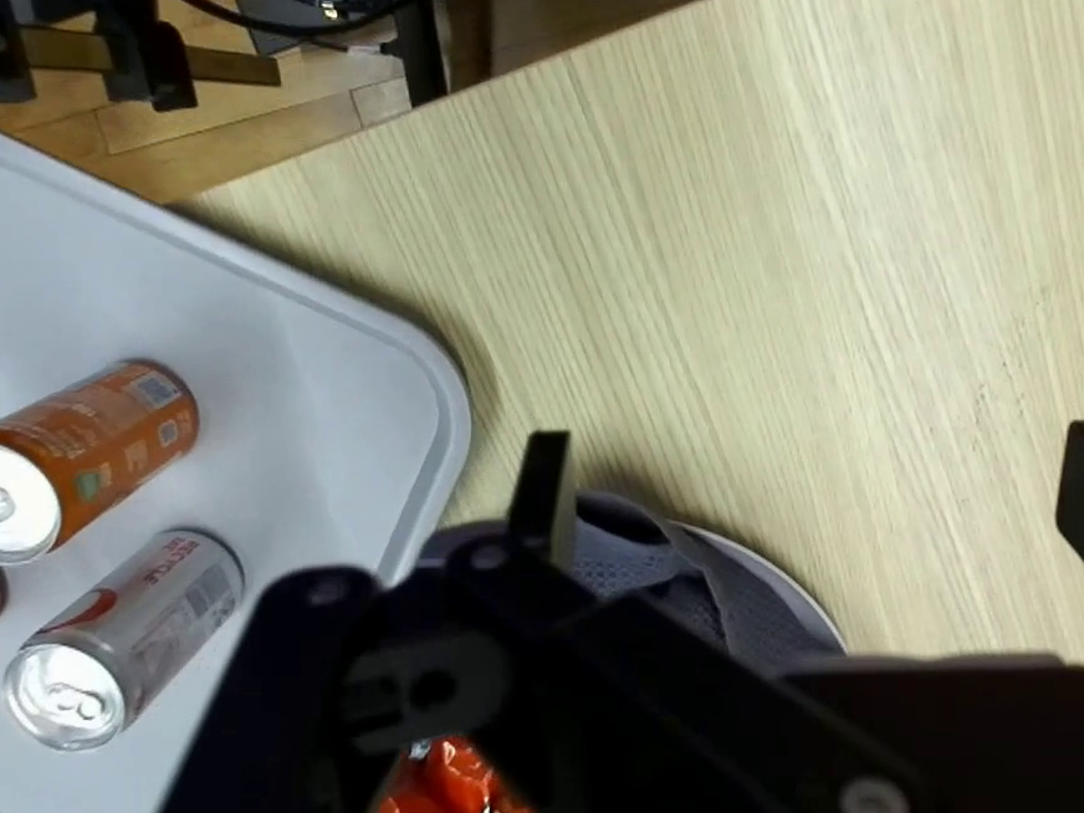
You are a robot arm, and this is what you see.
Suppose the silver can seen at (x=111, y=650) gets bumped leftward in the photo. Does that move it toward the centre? no
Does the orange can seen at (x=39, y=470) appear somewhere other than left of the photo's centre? no
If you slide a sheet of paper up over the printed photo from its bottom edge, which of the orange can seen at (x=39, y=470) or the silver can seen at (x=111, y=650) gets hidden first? the silver can
